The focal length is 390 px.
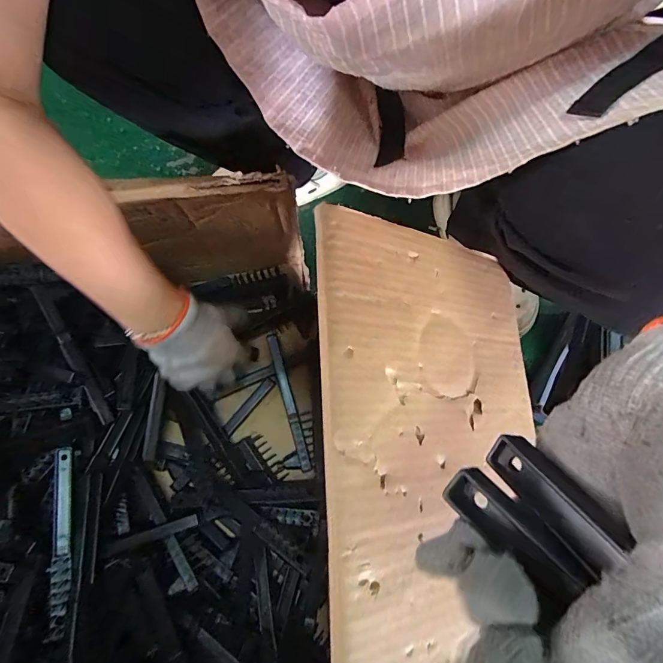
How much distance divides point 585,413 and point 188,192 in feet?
1.018

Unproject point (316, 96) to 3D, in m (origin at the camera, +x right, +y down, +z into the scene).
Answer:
(-0.012, -0.183, 0.303)

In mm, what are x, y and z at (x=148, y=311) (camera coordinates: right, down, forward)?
(-158, -17, 337)

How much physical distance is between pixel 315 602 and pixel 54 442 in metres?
0.351

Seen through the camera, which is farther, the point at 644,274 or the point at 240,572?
the point at 240,572

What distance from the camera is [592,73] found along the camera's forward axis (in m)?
0.251

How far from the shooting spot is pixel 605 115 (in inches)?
8.86

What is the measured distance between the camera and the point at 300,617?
0.443 meters

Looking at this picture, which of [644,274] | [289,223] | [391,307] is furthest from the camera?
[289,223]

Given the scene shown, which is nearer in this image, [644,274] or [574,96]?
[644,274]

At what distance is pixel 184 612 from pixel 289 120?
0.486m

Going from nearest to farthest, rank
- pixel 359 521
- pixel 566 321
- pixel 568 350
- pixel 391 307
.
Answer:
1. pixel 359 521
2. pixel 391 307
3. pixel 568 350
4. pixel 566 321

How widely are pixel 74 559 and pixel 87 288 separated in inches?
11.26

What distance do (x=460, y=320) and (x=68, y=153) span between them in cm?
32.8

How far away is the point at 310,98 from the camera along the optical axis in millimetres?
299

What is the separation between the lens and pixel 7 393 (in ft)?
1.387

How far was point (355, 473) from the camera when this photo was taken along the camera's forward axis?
0.254 m

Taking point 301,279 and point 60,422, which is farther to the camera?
point 301,279

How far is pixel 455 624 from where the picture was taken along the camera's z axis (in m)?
0.268

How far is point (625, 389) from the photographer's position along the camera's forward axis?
137 mm

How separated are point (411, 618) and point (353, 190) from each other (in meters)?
0.543

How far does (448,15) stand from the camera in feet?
0.561

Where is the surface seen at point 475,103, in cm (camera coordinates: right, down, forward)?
(11.2, -17.9, 30.6)
